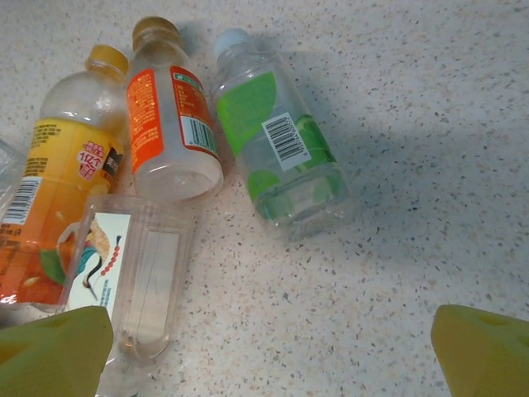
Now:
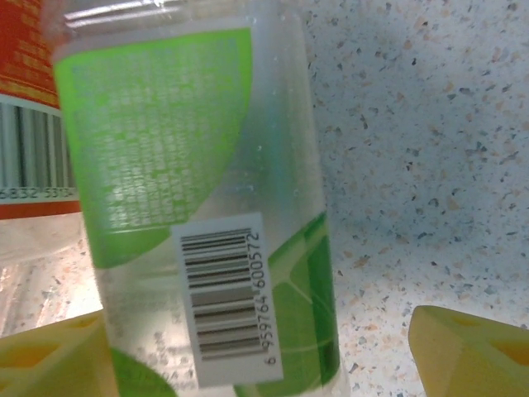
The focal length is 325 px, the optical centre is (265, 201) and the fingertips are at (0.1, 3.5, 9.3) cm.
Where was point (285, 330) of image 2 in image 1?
[307, 143]
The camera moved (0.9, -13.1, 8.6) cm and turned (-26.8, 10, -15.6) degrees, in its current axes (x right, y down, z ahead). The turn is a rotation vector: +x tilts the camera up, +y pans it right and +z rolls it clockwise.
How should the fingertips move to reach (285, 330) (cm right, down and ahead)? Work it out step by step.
In image 1: (307, 143)
Lens distortion: small
Corrected for the turn = (307, 143) rotated by (26.8, -10, 15.6) degrees = (293, -30)
Parallax in y = -30 − 330 = -360 px
Pixels from centre = -30 − 201 = -231 px
Depth = (focal length × move down − pixels from centre × move ahead) / parallax = (325 × (-13.1) − (-231) × 8.6) / (-360) = (-4257.5 − (-1986.6)) / (-360) = -2270.9 / (-360) = 6.3 cm
Right of the camera = (x − centre x) × depth / focal length = (285 − 265) × 6.3 / 325 = 0.4 cm
Down from the camera = (y − centre y) × depth / focal length = (330 − 201) × 6.3 / 325 = 2.5 cm
Offset = (right, down, depth) − fingertips = (0.4, 2.5, 6.3) − (0.1, 3.5, 9.3) = (0.3, -1.0, -3.0) cm
Between the fingers? no
